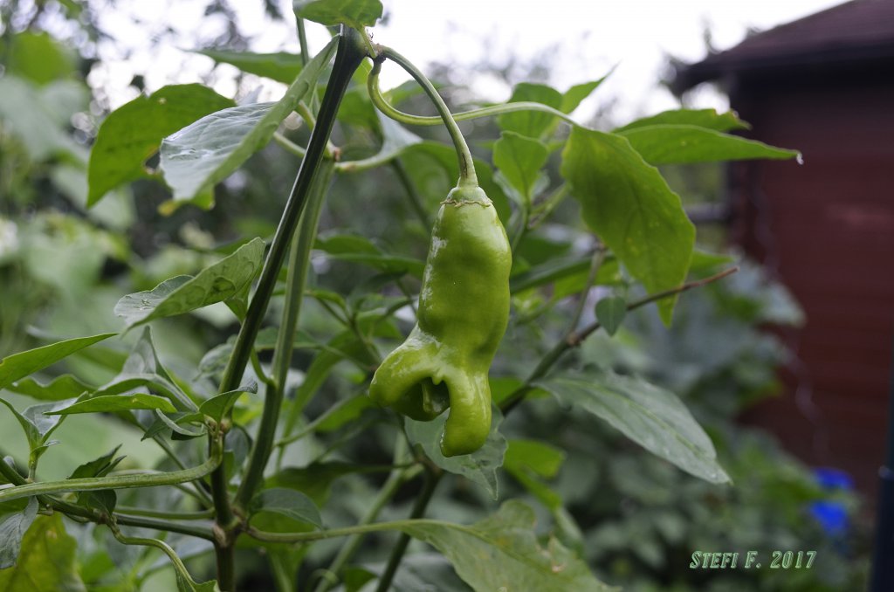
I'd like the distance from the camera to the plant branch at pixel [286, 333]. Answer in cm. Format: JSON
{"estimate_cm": 39.8}
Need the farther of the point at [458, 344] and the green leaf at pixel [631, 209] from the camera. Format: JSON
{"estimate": "green leaf at pixel [631, 209]"}
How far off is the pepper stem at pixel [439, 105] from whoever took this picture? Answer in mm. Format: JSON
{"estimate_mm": 337}
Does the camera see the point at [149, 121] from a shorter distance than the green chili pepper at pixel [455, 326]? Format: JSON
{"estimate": false}
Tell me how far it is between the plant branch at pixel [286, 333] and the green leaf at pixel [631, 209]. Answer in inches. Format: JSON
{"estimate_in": 5.2}
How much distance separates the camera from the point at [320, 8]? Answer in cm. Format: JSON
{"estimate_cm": 32.7}
